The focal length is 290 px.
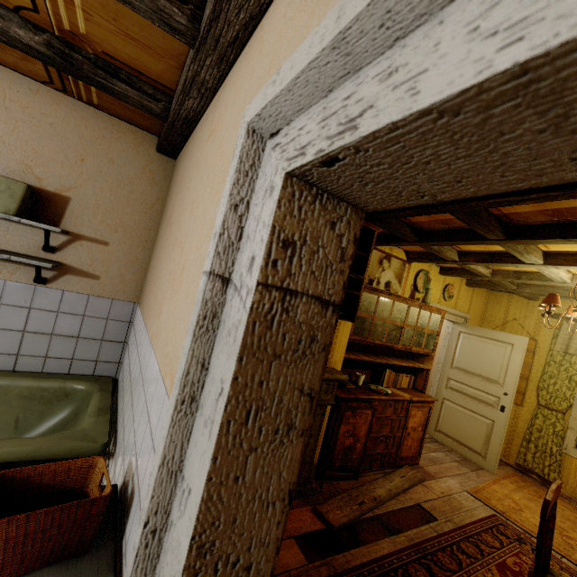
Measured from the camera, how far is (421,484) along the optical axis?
356 cm

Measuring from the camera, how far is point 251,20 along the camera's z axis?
103cm

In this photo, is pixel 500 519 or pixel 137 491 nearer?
pixel 137 491

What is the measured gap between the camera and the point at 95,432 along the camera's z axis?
1749 mm

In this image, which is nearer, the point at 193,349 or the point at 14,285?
the point at 193,349

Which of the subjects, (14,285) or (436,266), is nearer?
(14,285)

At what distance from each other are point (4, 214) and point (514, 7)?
257 centimetres

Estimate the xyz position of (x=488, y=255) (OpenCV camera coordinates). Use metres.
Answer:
(2.34, -0.39, 3.38)

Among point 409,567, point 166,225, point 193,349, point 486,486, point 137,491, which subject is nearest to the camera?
point 193,349

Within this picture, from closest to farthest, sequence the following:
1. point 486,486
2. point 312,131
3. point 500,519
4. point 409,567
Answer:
point 312,131 < point 409,567 < point 500,519 < point 486,486

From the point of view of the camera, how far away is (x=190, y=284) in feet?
3.41

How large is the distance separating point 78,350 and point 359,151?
9.26ft

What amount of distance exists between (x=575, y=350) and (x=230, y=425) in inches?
230

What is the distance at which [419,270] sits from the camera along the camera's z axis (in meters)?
4.50

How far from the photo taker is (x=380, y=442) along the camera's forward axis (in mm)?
3594

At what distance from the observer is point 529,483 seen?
4.31 metres

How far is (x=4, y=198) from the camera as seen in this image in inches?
73.4

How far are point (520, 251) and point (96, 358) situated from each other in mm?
3964

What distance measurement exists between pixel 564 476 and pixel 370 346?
3535 mm

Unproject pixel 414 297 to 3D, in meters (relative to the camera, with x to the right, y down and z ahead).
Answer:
(1.97, 0.13, 4.52)

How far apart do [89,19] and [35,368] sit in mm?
2370

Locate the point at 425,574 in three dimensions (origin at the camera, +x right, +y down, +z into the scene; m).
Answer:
(1.08, 2.25, 2.27)

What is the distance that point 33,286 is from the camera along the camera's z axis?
2.22m
